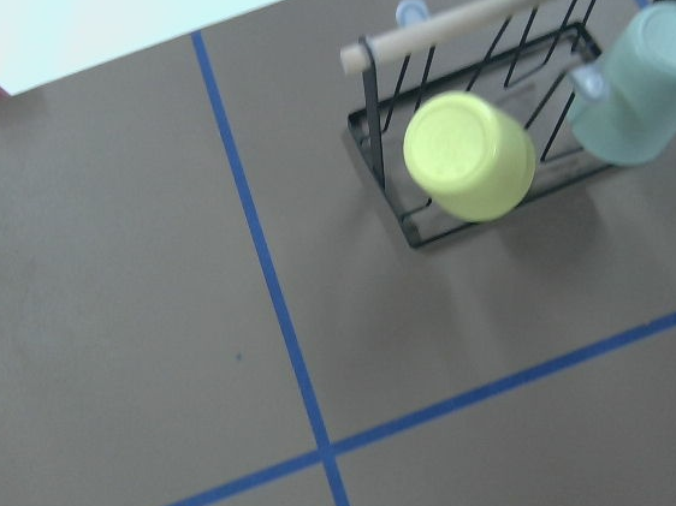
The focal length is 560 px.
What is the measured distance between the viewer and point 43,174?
20.33 inches

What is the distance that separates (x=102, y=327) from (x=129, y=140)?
0.565 ft

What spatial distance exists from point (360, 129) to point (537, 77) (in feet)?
0.548

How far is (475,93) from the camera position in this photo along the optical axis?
50.0 centimetres

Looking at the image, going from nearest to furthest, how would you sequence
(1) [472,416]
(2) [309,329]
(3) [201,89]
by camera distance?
(1) [472,416] → (2) [309,329] → (3) [201,89]

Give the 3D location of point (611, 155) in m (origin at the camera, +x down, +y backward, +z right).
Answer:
(-0.071, -0.399, 0.199)

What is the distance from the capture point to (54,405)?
18.13 inches

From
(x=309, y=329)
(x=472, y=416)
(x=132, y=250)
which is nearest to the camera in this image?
(x=472, y=416)

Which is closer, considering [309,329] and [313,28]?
[309,329]

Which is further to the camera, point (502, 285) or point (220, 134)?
point (220, 134)

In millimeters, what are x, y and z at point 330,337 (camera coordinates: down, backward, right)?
(68, -454, -6)

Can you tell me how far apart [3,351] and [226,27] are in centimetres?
35.3

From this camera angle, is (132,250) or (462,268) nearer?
(462,268)

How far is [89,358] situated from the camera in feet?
1.536

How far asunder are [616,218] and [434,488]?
10.38 inches

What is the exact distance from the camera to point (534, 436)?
42.1 cm

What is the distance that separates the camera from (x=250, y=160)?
50.2cm

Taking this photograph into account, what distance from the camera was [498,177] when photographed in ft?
1.100

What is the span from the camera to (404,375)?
1.447 ft

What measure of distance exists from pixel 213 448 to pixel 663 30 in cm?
42.5

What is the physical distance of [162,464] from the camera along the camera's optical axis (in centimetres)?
44.1

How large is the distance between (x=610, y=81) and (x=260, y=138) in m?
0.289

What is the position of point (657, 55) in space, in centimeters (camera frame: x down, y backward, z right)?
(-11.7, -32.4, 19.0)
